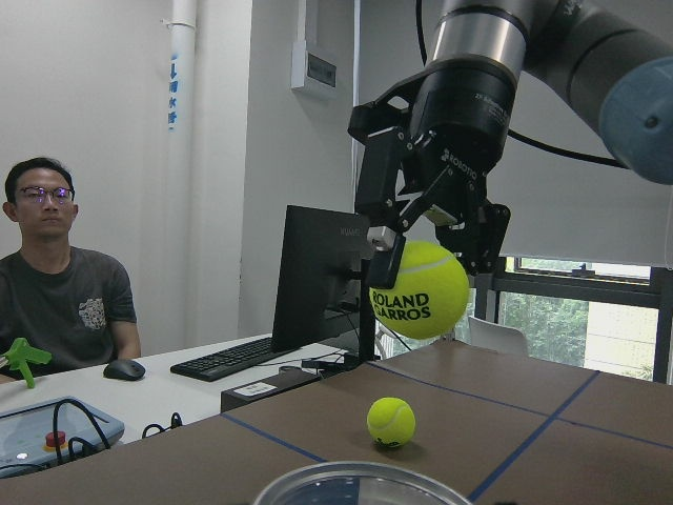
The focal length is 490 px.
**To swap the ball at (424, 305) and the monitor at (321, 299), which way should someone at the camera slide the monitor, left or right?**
Right.

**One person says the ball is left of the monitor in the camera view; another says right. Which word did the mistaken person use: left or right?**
Left.

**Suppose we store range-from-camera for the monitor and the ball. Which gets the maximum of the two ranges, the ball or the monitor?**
The monitor.

